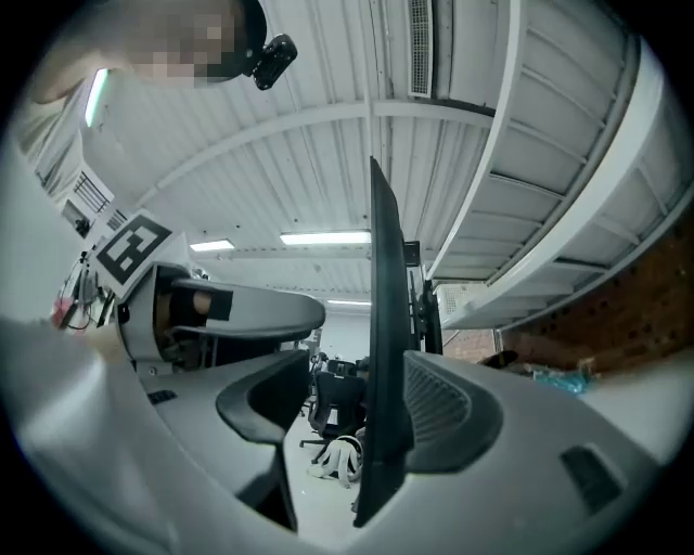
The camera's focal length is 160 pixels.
what is distance between the spot at (x=329, y=293) and the spot at (x=244, y=235)
Report lengths in cm. No need to be exact. Number only.
260
what is distance between the spot at (x=301, y=182) and the spot at (x=355, y=177)
Report lengths in cm. No need to be exact. Number only.
62
what is distance between the spot at (x=232, y=145) and the spot at (x=244, y=241)
Report lengths in cm. No need to be exact. Number only.
202
Give me the depth of the spot at (x=301, y=182). Report lengths in cm. No need to be exact. Number only.
169
closer one? the spot at (x=329, y=293) / the spot at (x=244, y=241)
spot at (x=244, y=241)
